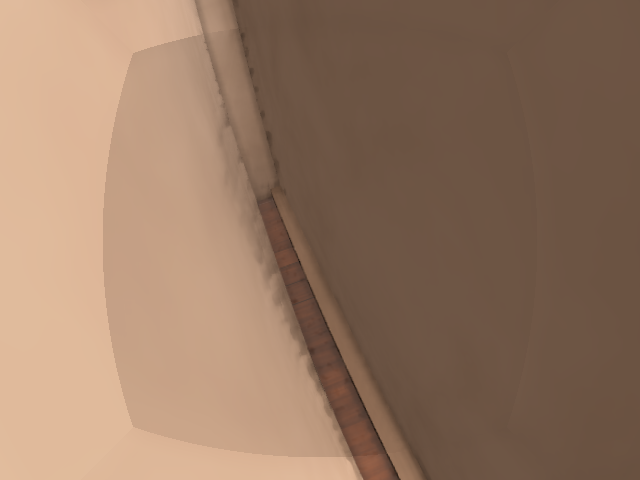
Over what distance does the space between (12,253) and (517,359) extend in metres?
0.298

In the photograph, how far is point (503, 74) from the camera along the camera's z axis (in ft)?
0.394

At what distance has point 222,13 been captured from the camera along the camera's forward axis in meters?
1.093

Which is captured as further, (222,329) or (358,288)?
(358,288)

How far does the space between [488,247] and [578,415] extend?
165 mm

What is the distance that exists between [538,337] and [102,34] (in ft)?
1.047

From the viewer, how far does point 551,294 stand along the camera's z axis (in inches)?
5.51

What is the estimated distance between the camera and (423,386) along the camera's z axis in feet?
1.483

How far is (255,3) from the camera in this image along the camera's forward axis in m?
0.622

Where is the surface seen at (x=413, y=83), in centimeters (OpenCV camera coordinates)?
(8.3, -13.9, 20.9)

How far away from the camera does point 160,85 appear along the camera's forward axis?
15.2 centimetres

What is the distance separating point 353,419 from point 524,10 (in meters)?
1.189

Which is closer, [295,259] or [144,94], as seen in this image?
[144,94]

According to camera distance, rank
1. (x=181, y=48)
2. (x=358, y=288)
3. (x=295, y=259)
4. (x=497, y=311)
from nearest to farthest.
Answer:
1. (x=497, y=311)
2. (x=181, y=48)
3. (x=358, y=288)
4. (x=295, y=259)

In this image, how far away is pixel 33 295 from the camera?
2.9 centimetres

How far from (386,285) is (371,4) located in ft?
1.410

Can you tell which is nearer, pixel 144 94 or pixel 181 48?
pixel 144 94

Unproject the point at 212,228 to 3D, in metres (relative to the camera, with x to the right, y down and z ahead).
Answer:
(-0.085, -0.009, 0.207)

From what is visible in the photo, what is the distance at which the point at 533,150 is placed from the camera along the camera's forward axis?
12.5 centimetres

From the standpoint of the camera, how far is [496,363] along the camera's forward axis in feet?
0.719

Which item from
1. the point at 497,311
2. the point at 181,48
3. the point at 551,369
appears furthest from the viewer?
the point at 181,48

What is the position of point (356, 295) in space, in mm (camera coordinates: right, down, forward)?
(103, 157, 766)

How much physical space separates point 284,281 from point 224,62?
4.273 ft
